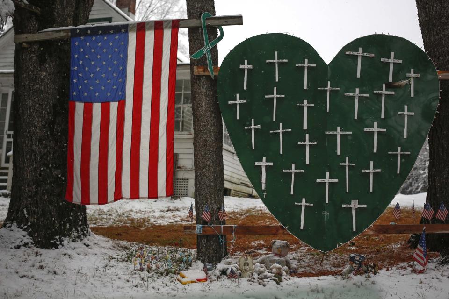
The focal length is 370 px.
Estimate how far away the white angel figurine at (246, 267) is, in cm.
448.8
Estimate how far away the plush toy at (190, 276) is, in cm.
434.0
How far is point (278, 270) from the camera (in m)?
4.441
